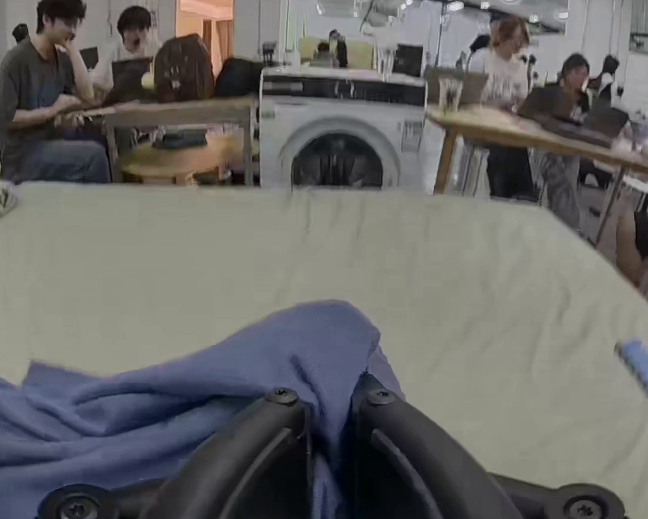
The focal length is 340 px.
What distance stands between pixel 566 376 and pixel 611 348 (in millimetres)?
134

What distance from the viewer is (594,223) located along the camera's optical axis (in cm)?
218.7

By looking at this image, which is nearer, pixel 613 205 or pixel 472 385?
pixel 472 385

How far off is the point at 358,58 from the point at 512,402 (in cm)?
733.6

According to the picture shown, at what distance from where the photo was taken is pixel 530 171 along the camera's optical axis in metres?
1.67

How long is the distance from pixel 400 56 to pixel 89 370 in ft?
25.52

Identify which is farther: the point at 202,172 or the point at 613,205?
the point at 613,205

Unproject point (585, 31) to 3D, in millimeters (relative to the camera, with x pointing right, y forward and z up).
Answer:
(4381, 3583, 3687)

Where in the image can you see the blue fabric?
[56,417]

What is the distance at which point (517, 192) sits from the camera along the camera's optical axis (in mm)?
1739

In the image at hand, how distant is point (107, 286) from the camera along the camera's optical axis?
46.7 centimetres

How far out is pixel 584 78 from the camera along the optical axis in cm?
149.9

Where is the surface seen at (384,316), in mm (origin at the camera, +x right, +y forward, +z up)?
(83, 460, -80)

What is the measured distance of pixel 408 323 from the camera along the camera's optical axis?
44.9 centimetres

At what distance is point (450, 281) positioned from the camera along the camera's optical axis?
536 mm

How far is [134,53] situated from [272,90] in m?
1.25

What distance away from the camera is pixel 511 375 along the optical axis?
14.61 inches

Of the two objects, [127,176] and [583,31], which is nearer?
[127,176]
